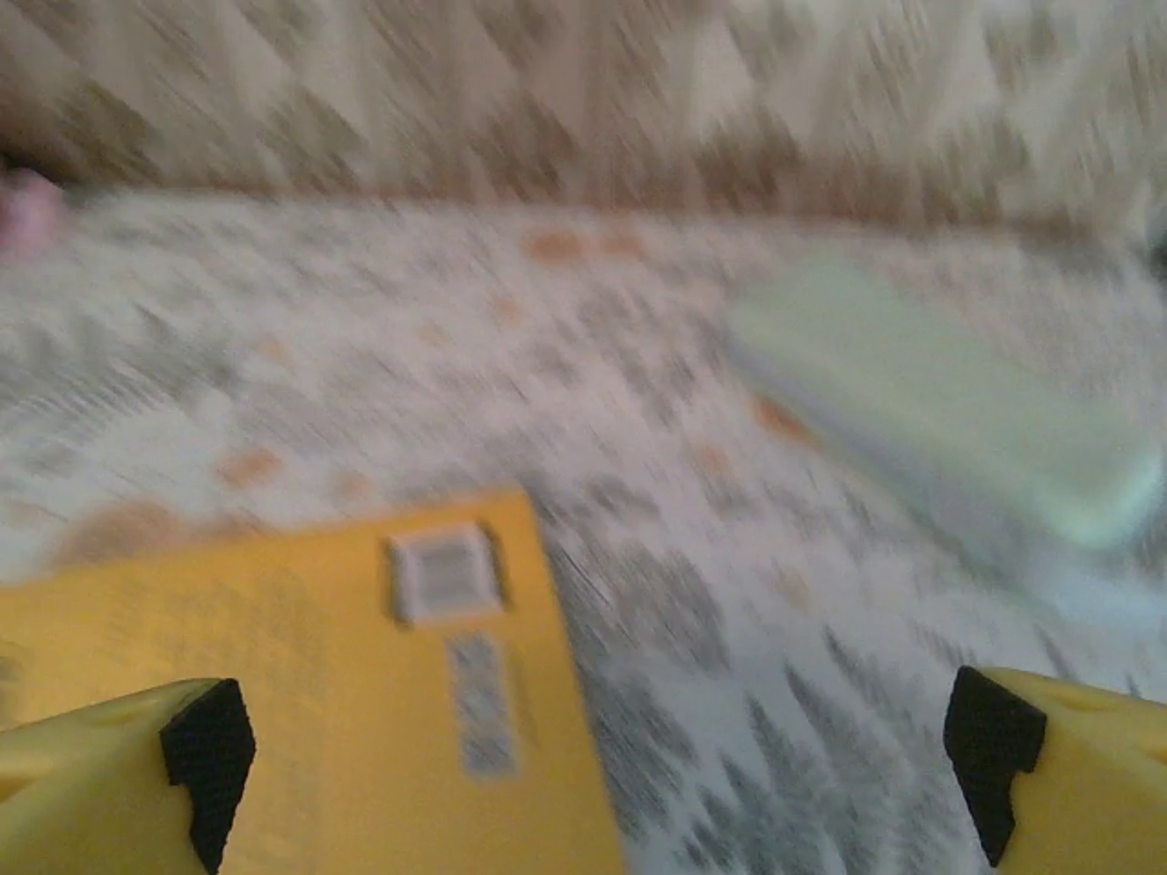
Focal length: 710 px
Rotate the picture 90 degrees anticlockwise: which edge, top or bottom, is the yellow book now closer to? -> bottom
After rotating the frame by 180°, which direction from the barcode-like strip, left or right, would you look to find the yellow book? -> right
